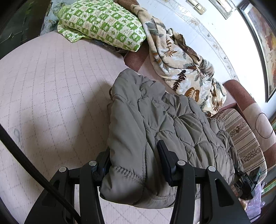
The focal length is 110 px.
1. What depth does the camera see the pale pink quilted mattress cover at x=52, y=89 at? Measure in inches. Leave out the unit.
7.7
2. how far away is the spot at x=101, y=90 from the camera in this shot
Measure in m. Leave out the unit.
0.300
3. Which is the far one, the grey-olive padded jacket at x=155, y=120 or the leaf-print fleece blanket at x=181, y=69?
leaf-print fleece blanket
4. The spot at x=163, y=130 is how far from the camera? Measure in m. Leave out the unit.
0.143
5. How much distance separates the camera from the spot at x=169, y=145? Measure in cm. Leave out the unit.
13.0
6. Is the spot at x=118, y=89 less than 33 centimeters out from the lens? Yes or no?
Yes
